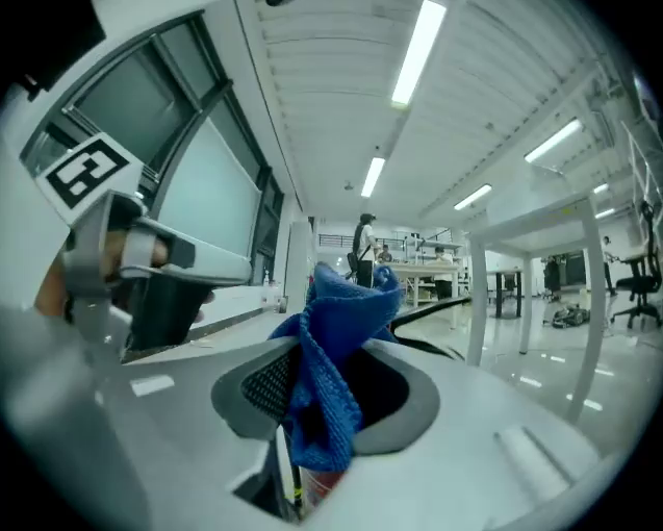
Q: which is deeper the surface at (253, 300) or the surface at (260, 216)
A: The surface at (260, 216), I'd say.
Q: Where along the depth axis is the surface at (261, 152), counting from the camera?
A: Close to 6.8 ft.
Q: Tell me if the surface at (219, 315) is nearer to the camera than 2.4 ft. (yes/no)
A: no
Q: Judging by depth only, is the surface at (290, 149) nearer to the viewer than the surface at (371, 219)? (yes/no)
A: no
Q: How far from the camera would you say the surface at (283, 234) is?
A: Roughly 10.3 ft from the viewpoint.
